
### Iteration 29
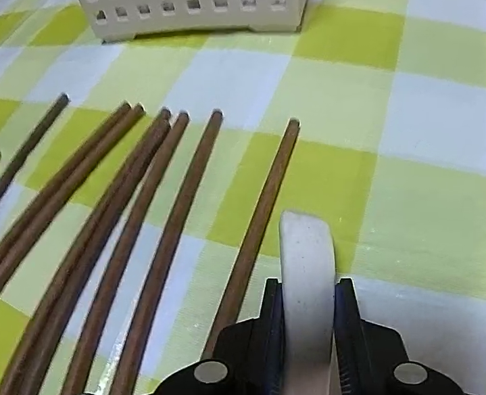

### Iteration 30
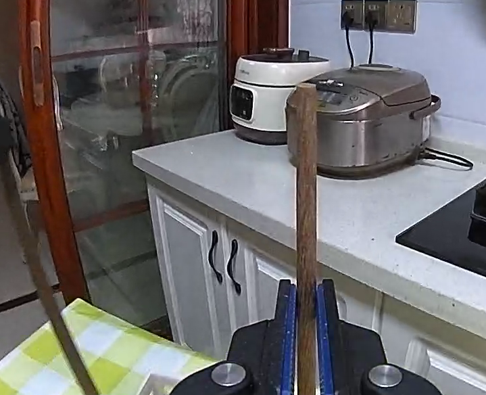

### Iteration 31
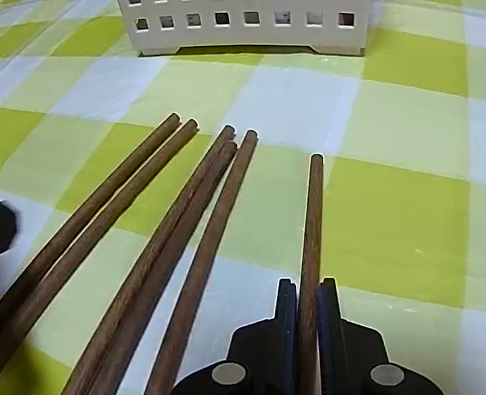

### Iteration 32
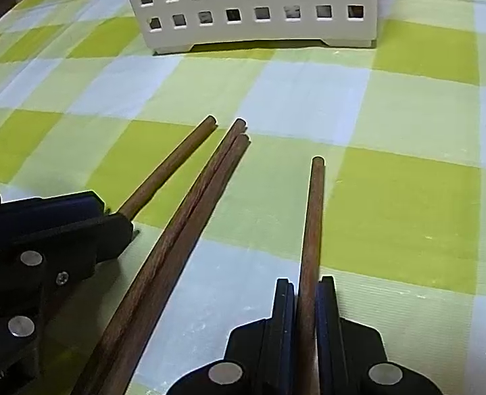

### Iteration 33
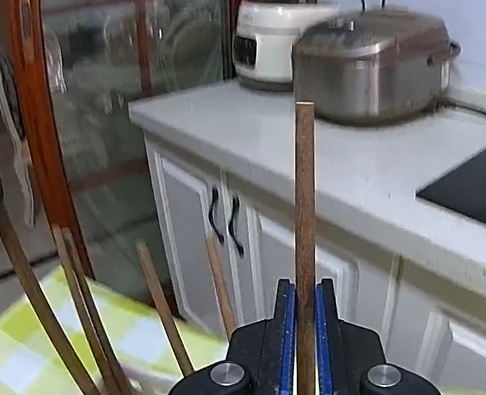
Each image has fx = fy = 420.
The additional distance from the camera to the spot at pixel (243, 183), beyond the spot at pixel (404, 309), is 21.6 centimetres.
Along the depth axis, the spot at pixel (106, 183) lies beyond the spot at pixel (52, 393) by 86.1 centimetres.
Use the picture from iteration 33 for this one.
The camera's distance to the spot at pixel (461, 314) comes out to 44.3 centimetres.
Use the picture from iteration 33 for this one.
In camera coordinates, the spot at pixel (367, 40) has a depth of 67.5 centimetres.
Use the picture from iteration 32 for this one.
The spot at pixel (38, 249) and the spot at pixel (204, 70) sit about 14.4 centimetres from each other.
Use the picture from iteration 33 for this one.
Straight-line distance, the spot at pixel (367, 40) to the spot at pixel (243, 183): 33.8 centimetres.
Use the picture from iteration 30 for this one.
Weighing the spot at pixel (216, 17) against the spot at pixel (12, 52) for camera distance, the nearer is the spot at pixel (216, 17).
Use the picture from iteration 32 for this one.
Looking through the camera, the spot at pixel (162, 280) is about 14.6 centimetres away.
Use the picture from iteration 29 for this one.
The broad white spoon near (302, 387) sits 11.0 centimetres from the camera.
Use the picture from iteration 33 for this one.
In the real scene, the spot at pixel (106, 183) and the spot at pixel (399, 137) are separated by 88.7 centimetres, point to point.
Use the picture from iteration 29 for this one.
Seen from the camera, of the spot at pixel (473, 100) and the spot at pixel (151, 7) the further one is the spot at pixel (151, 7).
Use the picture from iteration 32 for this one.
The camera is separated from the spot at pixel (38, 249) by 12.4 centimetres.
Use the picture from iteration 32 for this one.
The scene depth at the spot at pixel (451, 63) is 19.4 centimetres.
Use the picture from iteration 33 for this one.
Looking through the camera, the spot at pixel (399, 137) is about 69.9 centimetres away.
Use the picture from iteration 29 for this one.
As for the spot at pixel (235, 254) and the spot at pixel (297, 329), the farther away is the spot at pixel (235, 254).
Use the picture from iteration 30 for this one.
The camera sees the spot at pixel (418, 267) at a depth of 51.4 centimetres.
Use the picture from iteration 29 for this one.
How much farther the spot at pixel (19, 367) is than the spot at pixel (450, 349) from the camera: 2.3 centimetres.
